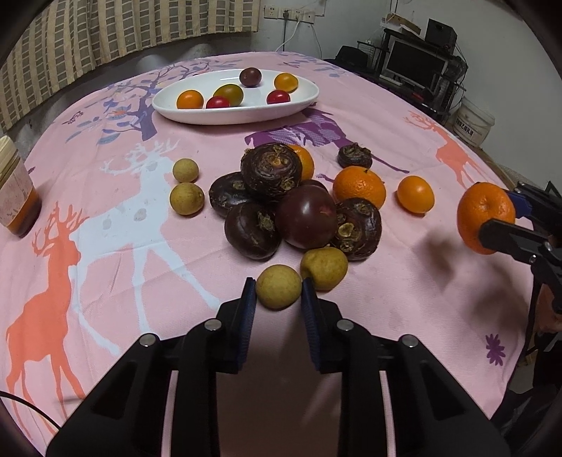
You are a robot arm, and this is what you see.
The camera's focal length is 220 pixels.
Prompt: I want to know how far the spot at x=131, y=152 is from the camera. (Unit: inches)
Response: 8.1 inches.

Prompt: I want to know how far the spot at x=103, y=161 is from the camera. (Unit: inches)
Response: 7.7 inches.

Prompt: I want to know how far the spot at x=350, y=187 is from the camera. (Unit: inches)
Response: 5.9 inches.

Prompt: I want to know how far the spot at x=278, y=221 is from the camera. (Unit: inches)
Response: 5.1 inches.

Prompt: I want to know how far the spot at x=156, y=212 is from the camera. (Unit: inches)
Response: 6.2 inches.

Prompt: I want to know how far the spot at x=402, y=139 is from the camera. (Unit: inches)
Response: 10.6 inches.

